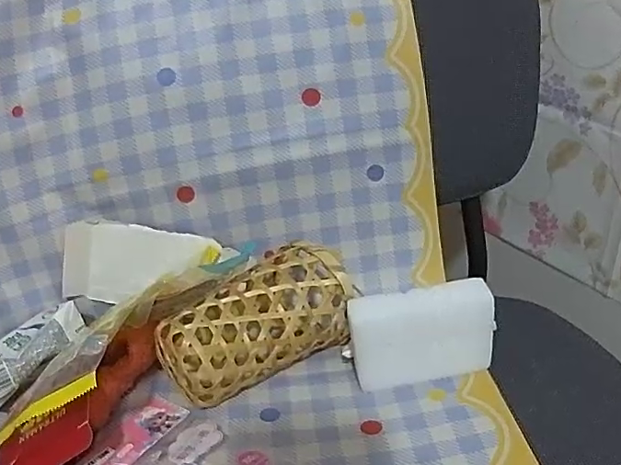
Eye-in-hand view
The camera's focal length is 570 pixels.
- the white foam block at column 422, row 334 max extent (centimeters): 10.5
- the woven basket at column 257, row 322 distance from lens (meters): 0.385
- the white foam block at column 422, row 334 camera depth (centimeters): 39.8
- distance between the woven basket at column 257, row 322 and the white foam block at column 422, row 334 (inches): 4.5
